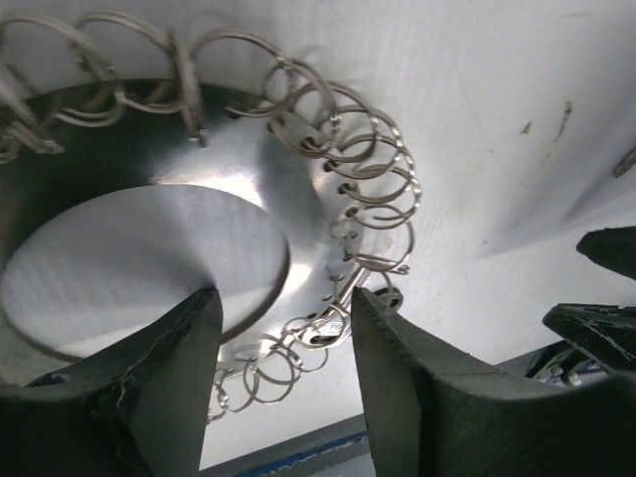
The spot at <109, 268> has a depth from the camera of 10.6 centimeters.
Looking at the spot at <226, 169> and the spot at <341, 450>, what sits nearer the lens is the spot at <226, 169>.
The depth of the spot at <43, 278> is 10.0 centimeters.
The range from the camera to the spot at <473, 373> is 7.7 centimeters.
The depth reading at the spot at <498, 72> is 10.9 centimeters.
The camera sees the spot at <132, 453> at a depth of 6.6 centimeters.
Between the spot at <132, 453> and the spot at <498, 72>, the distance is 11.4 centimeters.
